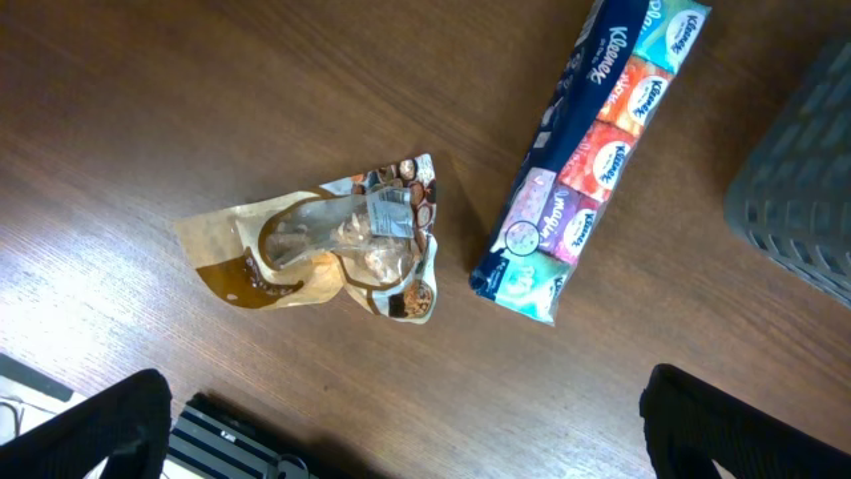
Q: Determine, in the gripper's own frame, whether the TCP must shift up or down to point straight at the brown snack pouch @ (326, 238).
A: Move the gripper down.
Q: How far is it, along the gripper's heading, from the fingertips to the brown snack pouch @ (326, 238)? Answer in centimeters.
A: It's 25.5 centimeters.
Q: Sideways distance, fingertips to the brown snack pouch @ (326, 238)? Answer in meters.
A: Maybe 0.084 meters left.
